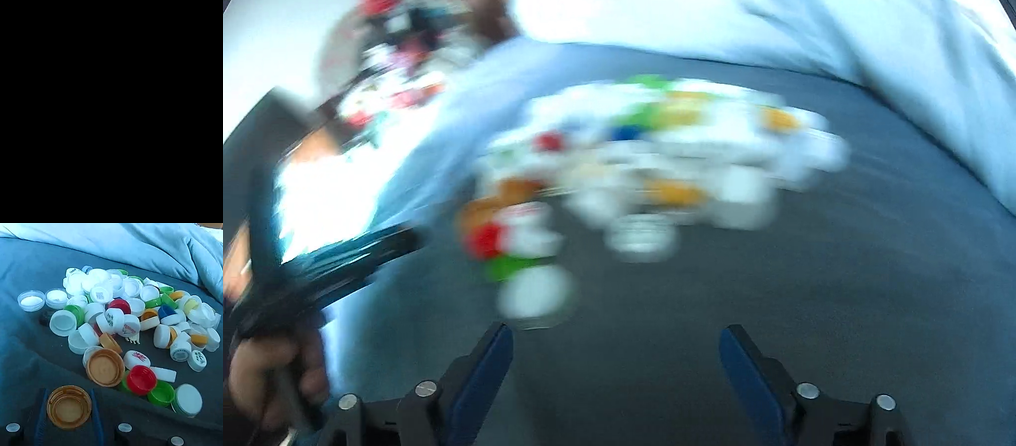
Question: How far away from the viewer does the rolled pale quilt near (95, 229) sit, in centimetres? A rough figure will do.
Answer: Its depth is about 48 centimeters.

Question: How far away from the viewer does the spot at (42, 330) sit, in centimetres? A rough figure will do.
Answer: Its depth is about 20 centimeters.

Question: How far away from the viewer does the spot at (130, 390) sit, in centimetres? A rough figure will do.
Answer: Its depth is about 16 centimeters.

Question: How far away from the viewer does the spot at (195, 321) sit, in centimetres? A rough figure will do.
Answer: Its depth is about 25 centimeters.

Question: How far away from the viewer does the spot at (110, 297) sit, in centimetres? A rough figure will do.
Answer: Its depth is about 24 centimeters.

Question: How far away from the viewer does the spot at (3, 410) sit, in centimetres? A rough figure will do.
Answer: Its depth is about 12 centimeters.

